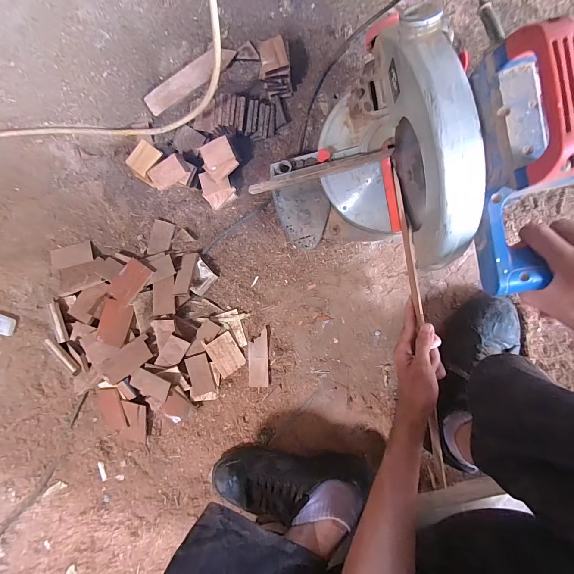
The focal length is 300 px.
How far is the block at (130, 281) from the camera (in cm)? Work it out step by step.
Opposite edges: (144, 264), (115, 300)
Real span ~ 7.8 cm
Apparent span = sqrt((144 - 115)**2 + (300 - 264)**2) = 46 px
Distance from the camera = focal length * real span / apparent span = 300 * 7.8 / 46 = 50.9 cm
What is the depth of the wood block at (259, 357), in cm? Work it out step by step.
Opposite edges: (264, 327), (265, 388)
Real span ~ 10.9 cm
Apparent span = sqrt((265 - 264)**2 + (388 - 327)**2) = 61 px
Distance from the camera = focal length * real span / apparent span = 300 * 10.9 / 61 = 53.6 cm
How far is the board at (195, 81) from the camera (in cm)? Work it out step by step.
Opposite edges: (148, 109), (233, 50)
Real span ~ 17.0 cm
Apparent span = sqrt((233 - 148)**2 + (109 - 50)**2) = 103 px
Distance from the camera = focal length * real span / apparent span = 300 * 17.0 / 103 = 49.5 cm
